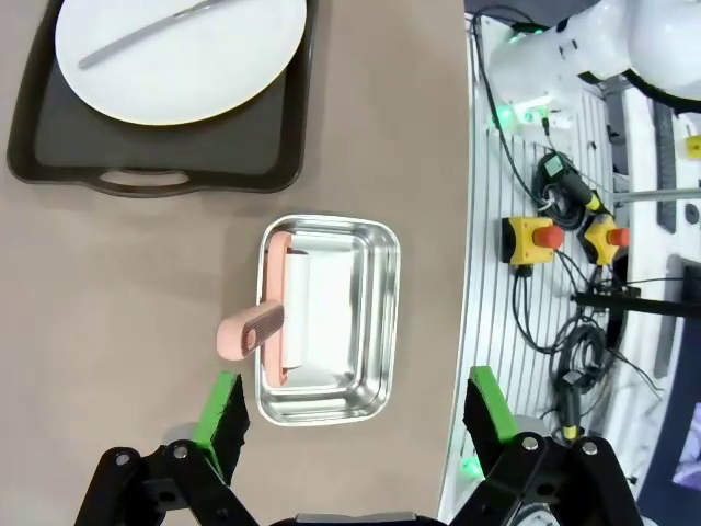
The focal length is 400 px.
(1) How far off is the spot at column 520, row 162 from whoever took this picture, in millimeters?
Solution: That's 663 mm.
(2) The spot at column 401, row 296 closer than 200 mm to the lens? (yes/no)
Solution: No.
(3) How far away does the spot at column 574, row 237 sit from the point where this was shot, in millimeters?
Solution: About 730 mm.
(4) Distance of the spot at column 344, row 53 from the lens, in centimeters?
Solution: 38.9 cm or so.
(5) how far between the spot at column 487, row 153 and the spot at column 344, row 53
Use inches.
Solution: It comes to 13.8 in.
